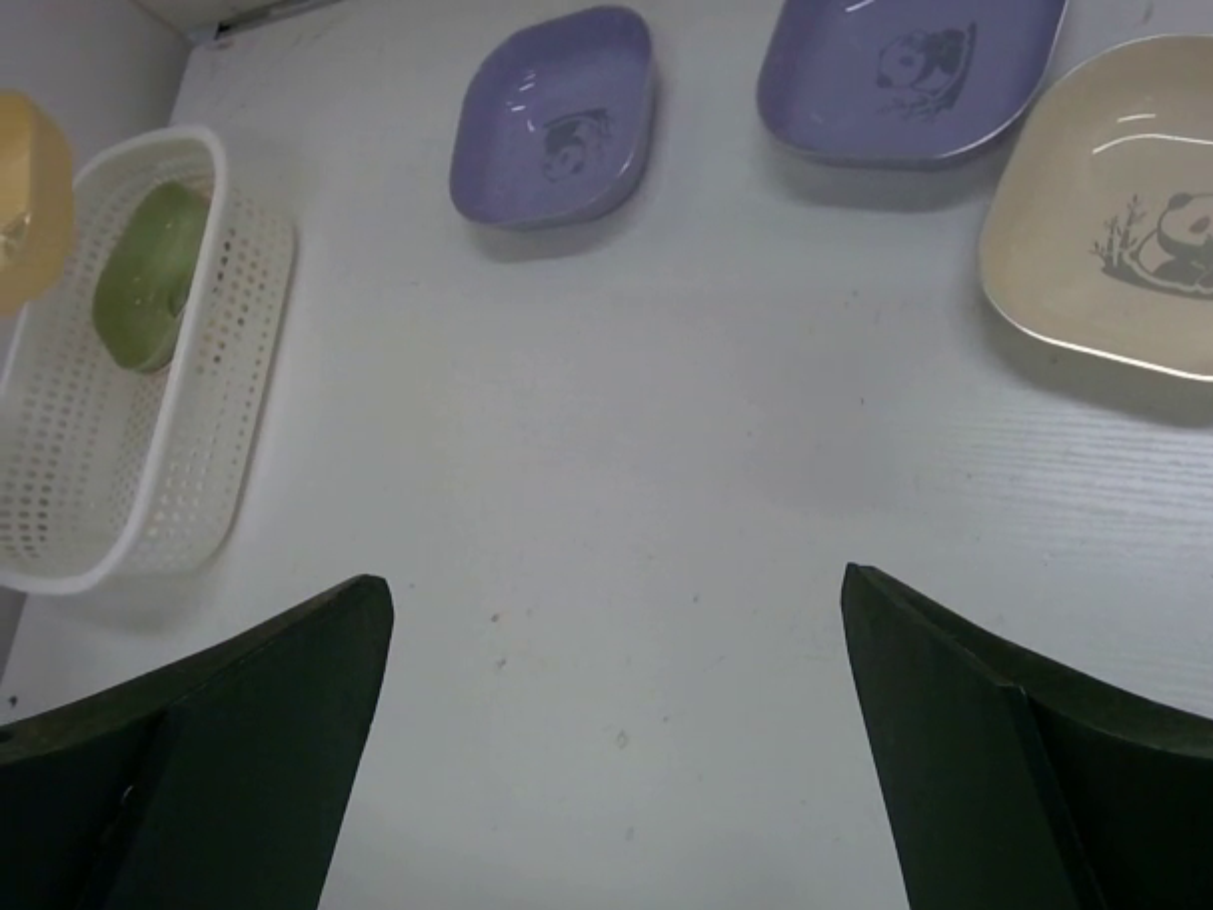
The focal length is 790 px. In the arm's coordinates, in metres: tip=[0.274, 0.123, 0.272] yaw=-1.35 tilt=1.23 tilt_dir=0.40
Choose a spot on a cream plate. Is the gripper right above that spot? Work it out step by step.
Cream plate: pixel (1150, 211)
Spot straight below the gripper: (884, 676)
Error right in the picture ≈ 0.138 m
Error up in the picture ≈ 0.195 m
Picture right, in the arm's axes = (cos(yaw), sin(yaw)) = (cos(-1.35), sin(-1.35)) = (0.219, -0.976)
Picture up, in the arm's axes = (-sin(yaw), cos(yaw)) = (0.976, 0.219)
Move = error right × picture right + error up × picture up = 0.138 × (0.219, -0.976) + 0.195 × (0.976, 0.219) = (0.221, -0.092) m
Target = tip + move = (0.274, 0.123) + (0.221, -0.092) = (0.495, 0.031) m
Length of the move = √(0.221² + (-0.092)²) = 0.239 m
Lined up (within 0.02 m)? 0.239 ≥ 0.02, so no
